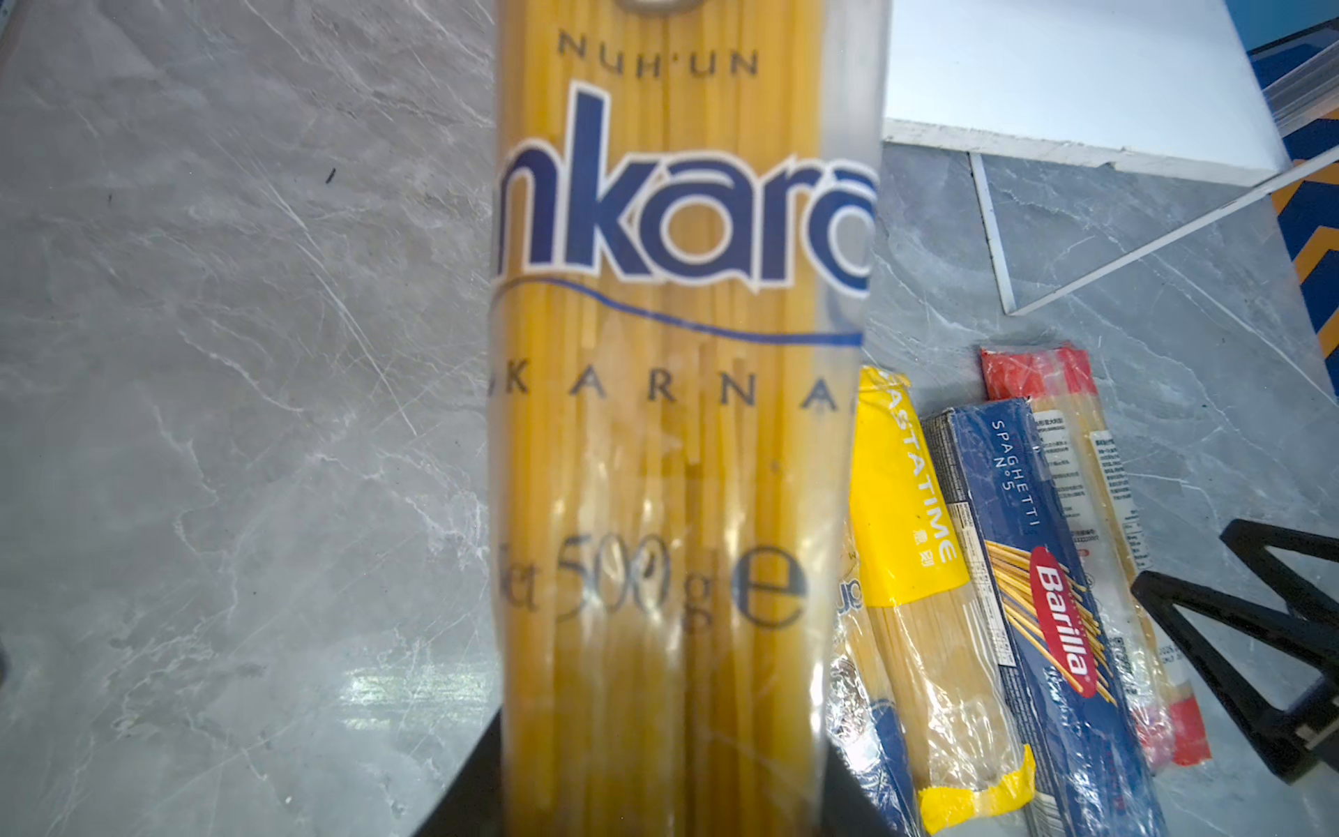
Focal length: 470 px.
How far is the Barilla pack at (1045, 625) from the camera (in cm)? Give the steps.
True span ≈ 7.3 cm
Endpoints: (994, 641), (1097, 610)
Span in pixels = √((1097 − 994)² + (641 − 610)²) = 108 px
Depth = focal length × true span ÷ span in pixels = 470 × 7.3 ÷ 108 = 31.8 cm
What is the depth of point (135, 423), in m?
0.267
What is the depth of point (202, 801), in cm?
23.6
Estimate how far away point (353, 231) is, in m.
0.315
